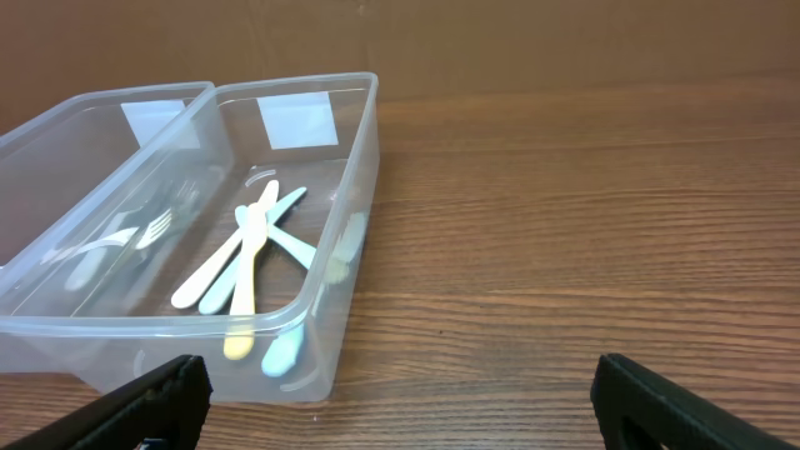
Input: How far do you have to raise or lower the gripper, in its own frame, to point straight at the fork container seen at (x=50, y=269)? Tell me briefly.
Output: It's 52 millimetres down in the gripper's frame.
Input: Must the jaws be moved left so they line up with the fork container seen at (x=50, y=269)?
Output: Yes.
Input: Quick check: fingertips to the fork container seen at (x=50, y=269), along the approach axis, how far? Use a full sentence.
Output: The along-axis distance from the fingertips to the fork container seen at (x=50, y=269) works out to 131 millimetres.
